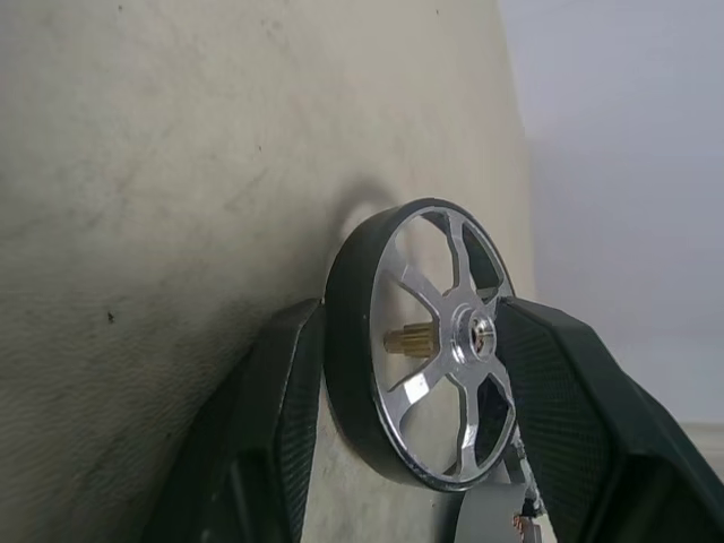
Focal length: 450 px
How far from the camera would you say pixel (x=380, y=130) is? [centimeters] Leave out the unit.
15.8
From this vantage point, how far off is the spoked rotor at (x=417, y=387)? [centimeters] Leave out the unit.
11.1
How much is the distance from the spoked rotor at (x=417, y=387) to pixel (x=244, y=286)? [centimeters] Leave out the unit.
5.0
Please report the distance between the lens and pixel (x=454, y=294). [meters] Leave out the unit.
0.129
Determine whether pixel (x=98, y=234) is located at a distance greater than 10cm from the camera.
no
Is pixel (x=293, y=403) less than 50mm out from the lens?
no
